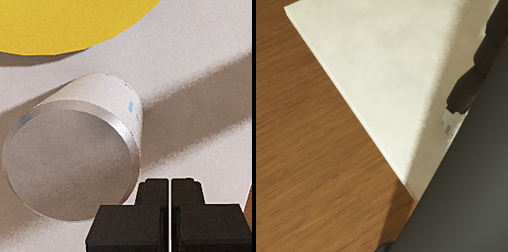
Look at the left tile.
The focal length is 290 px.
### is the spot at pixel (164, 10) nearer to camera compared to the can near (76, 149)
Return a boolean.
false

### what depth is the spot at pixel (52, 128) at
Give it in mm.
159mm or so.

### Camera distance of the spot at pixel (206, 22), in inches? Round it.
That's 9in.

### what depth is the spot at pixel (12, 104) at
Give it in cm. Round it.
About 27cm from the camera.

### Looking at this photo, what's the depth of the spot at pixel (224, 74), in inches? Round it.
Looks like 10in.

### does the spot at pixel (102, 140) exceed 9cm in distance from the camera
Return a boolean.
true

